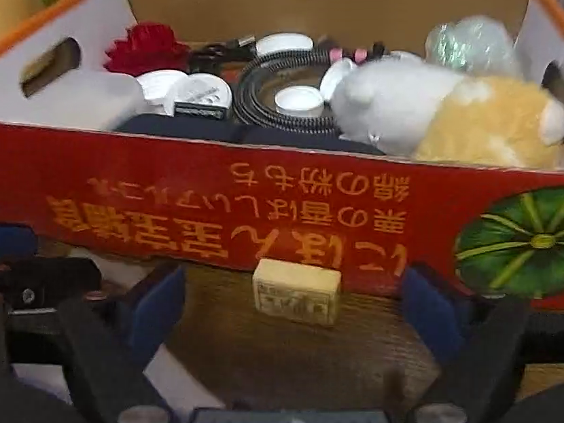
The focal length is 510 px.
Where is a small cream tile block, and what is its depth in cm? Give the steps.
Position in the image: (297, 291)
Opposite edges: (252, 283), (340, 300)
Size in the image = sqrt((340 - 252)**2 + (300 - 283)**2) = 90 px
Real size ~ 3.2 cm
Distance = focal length * real size / size in the image = 510 * 3.2 / 90 = 18.1 cm
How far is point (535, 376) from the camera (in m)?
0.14
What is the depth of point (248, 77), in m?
0.32
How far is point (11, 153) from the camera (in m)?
0.19
